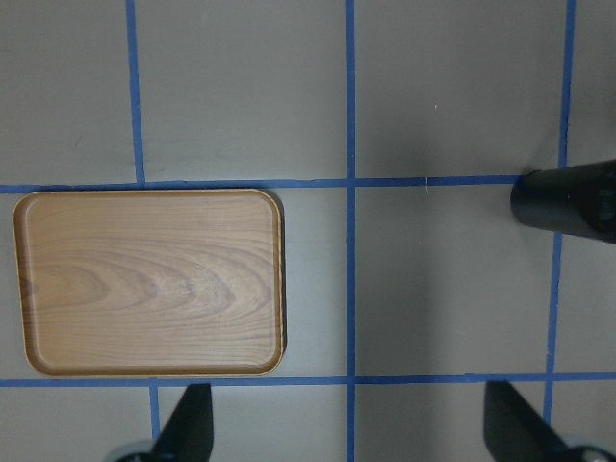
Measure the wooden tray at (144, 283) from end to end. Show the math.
True size ≈ 31.1 cm
Opposite edges: (20, 285), (281, 281)
Apparent size = √((281 - 20)² + (285 - 281)²) = 261 px
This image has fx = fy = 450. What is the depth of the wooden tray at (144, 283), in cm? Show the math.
Depth = focal length · true size / apparent size = 450 · 31.1 / 261 = 53.6 cm
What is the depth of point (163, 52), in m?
0.496
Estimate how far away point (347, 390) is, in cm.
54.5
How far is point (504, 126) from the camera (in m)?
0.504
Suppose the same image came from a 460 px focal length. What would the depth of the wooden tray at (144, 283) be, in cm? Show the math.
Depth = focal length · true size / apparent size = 460 · 31.1 / 261 = 54.8 cm
